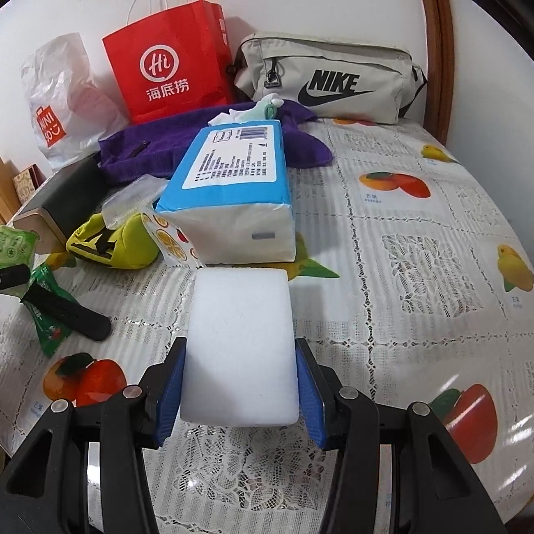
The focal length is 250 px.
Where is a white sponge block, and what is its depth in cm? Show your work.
Position in the image: (240, 364)
Opposite edges: (187, 347), (294, 347)
Apparent size = 294 − 187 = 107 px
Physical size ≈ 4.8 cm
Depth = focal length × physical size ÷ apparent size = 250 × 4.8 ÷ 107 = 11.2 cm
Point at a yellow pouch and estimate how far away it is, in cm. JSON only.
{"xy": [127, 247], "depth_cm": 18.5}
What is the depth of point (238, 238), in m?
0.166
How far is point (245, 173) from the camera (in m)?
0.161
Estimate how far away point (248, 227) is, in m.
0.157
